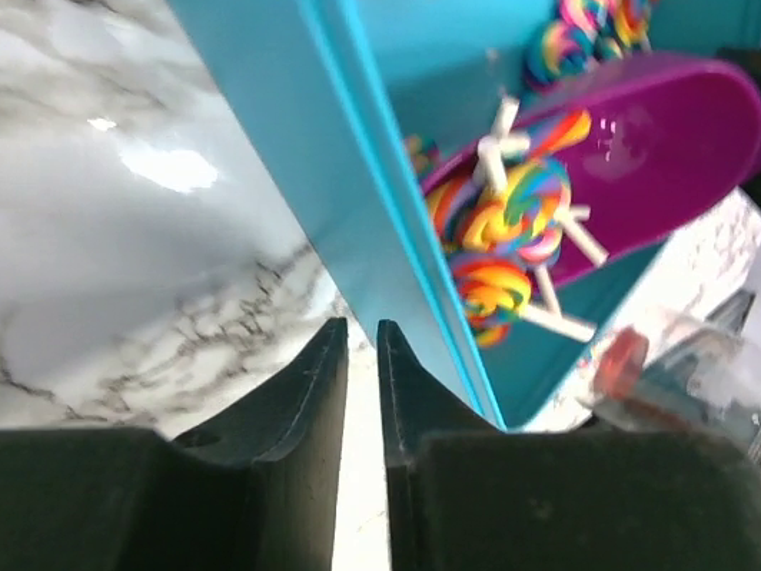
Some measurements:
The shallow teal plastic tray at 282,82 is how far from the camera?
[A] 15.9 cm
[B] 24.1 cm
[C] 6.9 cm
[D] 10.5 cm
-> [D]
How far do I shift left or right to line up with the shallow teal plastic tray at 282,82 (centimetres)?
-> 1.3 cm to the left
